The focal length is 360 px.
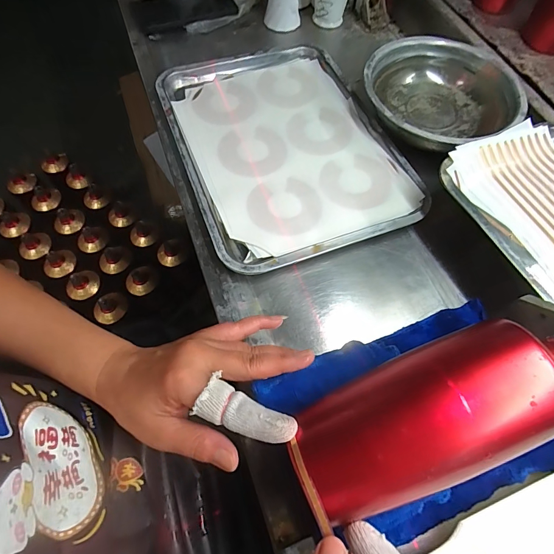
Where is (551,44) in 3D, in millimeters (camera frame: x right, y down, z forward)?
(413, -350, 536)

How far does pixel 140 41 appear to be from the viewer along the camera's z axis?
0.58m

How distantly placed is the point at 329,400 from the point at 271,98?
42.5 centimetres

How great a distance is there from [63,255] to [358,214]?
30.41 inches

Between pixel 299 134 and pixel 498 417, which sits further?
pixel 299 134

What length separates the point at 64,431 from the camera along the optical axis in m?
0.25

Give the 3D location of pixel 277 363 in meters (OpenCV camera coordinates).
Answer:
(0.000, 0.064, 0.267)

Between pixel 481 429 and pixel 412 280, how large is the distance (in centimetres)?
19.3

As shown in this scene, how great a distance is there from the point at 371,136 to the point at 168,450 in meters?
0.43

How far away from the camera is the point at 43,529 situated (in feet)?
0.67

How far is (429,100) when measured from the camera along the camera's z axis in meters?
0.50

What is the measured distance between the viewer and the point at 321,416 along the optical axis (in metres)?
0.24

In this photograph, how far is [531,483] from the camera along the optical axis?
28.5cm

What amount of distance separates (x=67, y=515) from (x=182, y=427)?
8.5 centimetres

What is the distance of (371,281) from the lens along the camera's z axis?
0.39 m

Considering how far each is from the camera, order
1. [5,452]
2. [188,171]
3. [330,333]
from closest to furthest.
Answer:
[5,452] < [330,333] < [188,171]

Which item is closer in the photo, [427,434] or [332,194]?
[427,434]

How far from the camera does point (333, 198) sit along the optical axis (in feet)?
1.38

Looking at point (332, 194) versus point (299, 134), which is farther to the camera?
point (299, 134)

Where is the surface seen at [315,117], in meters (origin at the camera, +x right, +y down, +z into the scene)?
(0.053, -0.218, 0.486)

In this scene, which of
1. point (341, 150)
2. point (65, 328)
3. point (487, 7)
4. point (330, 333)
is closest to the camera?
point (65, 328)

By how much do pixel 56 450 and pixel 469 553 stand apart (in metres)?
0.30

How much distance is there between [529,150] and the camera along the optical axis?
40.5cm
